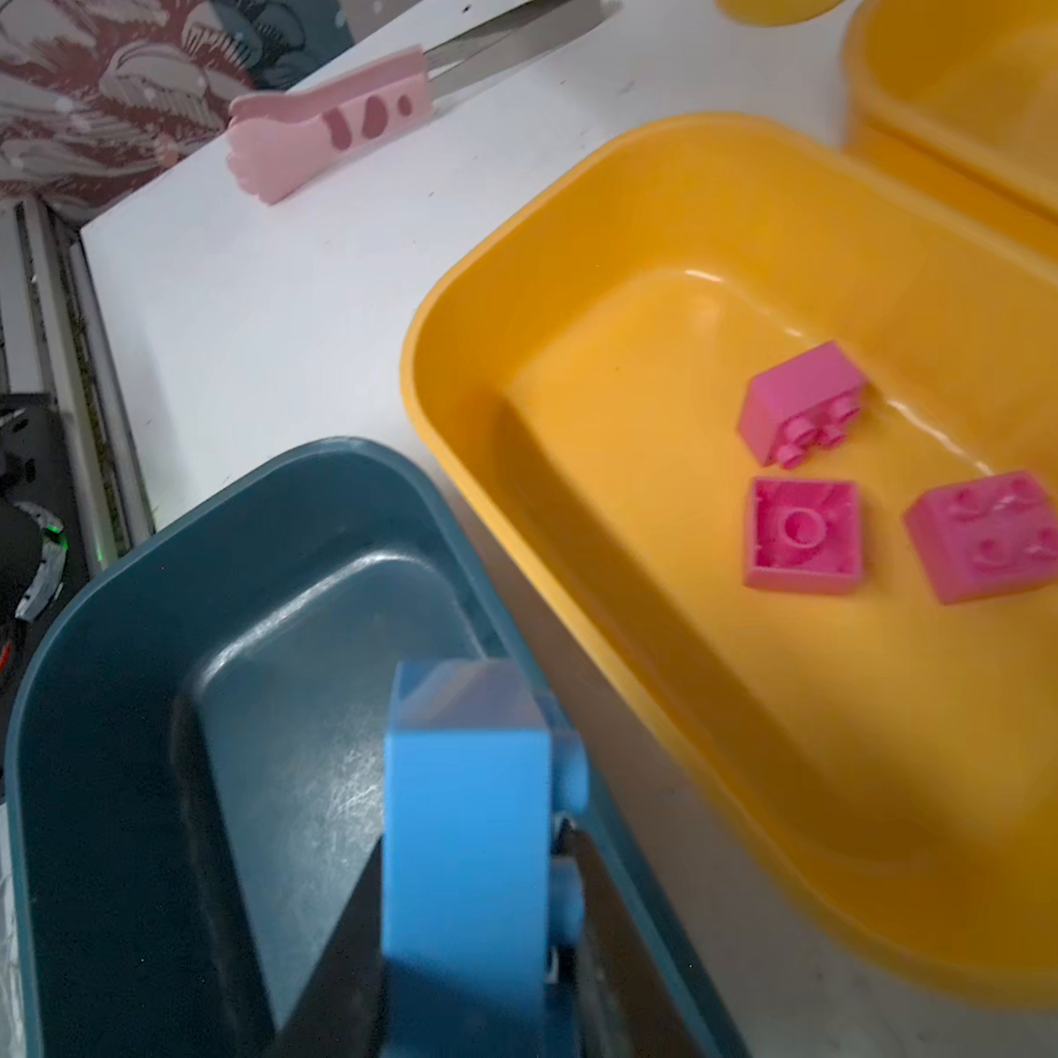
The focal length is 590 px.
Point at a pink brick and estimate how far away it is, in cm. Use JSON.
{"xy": [800, 516], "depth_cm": 19.7}
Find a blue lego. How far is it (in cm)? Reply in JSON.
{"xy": [483, 905], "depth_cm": 6.7}
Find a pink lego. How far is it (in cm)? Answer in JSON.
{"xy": [989, 534], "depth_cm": 18.1}
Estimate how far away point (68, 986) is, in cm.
16.9
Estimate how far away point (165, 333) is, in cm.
35.3
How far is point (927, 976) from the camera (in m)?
0.118
